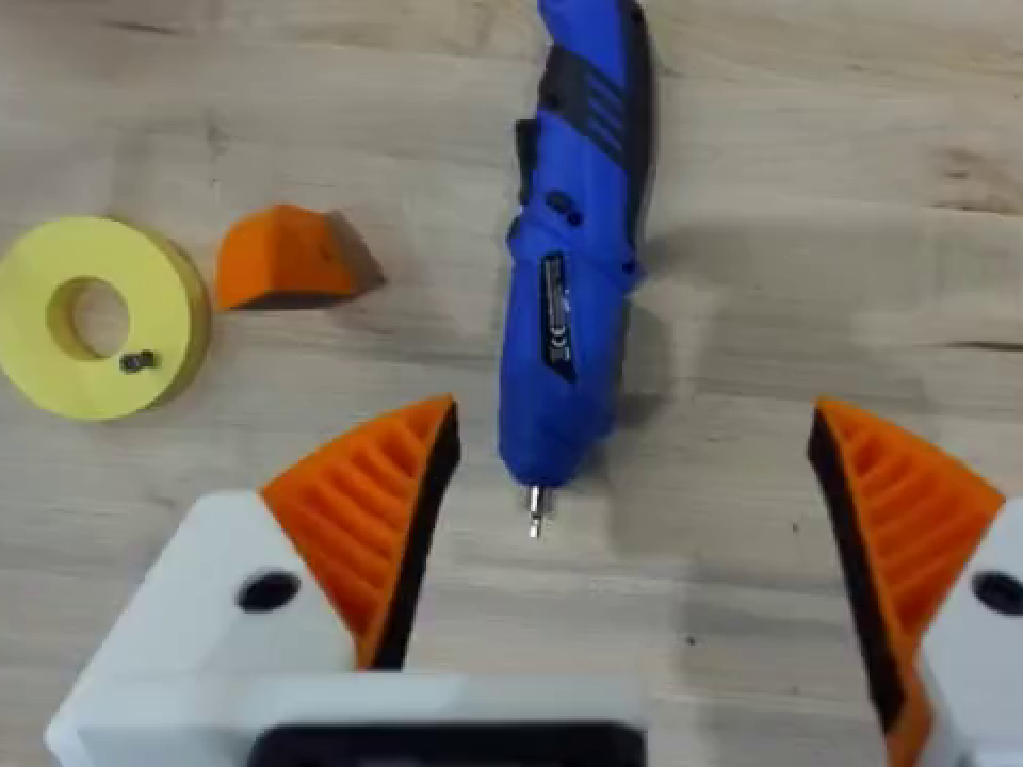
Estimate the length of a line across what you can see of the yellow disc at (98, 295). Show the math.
Real size: about 8.8 cm
Endpoints: (98, 218), (98, 418)
Size in the image = 418 - 218 = 200 px
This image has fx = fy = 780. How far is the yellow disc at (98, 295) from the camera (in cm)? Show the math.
Depth = focal length * real size / size in the image = 780 * 8.8 / 200 = 34.3 cm
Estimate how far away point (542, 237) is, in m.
0.312
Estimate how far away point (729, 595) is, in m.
0.367
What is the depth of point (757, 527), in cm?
36.4
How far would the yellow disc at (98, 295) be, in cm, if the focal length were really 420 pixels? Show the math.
Depth = focal length * real size / size in the image = 420 * 8.8 / 200 = 18.5 cm
